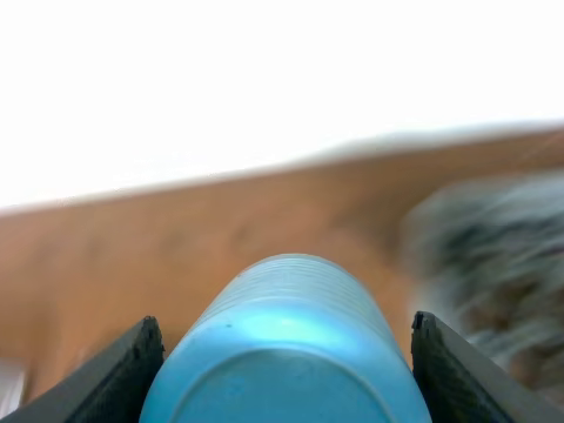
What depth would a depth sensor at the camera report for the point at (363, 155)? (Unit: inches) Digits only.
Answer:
18.0
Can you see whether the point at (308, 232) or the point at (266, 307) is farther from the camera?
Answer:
point at (308, 232)
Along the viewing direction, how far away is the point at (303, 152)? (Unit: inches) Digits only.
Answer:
17.7
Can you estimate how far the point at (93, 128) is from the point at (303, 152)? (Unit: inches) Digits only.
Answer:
9.4
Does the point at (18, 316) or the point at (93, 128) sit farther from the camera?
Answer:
point at (18, 316)
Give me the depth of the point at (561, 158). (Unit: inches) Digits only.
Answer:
16.3
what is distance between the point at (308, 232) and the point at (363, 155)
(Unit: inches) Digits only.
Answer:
4.5
